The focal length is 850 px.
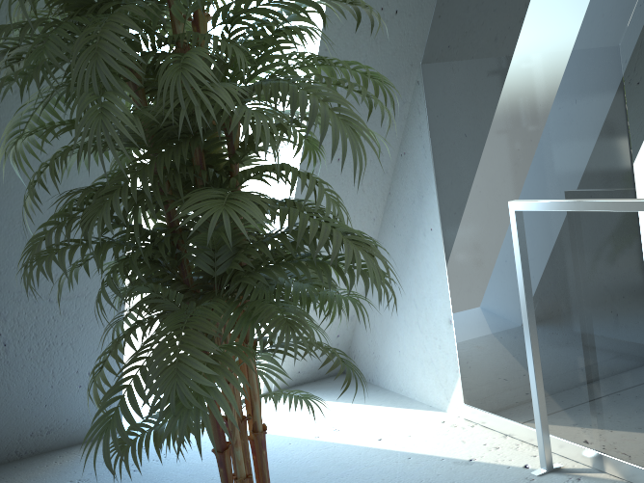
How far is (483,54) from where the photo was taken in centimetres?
282

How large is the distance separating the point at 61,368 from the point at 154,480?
0.60 metres

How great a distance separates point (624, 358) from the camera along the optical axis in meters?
2.49

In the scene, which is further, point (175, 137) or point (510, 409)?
point (510, 409)

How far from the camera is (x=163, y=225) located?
2064 millimetres

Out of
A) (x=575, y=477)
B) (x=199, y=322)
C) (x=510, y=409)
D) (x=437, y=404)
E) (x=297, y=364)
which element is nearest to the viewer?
(x=199, y=322)

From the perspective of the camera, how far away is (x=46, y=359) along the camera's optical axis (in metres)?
3.29

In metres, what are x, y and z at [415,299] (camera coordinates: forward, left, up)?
(3.50, -0.38, -0.24)

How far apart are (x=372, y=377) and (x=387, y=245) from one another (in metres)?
0.69

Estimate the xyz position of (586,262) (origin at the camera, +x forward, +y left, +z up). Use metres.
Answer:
(2.56, -0.79, -0.06)

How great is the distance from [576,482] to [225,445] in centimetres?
120

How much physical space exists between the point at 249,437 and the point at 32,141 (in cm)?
88

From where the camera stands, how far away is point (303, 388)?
406 cm

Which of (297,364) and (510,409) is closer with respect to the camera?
(510,409)

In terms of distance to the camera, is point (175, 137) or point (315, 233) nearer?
point (315, 233)

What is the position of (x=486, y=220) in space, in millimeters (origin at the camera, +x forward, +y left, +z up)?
(2972, -572, 74)

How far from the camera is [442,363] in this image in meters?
3.39

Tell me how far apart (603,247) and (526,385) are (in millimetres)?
657

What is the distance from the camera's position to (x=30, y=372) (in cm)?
330

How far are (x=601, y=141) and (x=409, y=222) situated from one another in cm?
113

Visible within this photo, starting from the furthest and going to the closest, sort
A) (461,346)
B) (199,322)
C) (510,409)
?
(461,346)
(510,409)
(199,322)

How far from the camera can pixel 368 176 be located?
343 centimetres

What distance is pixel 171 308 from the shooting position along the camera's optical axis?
1873 mm
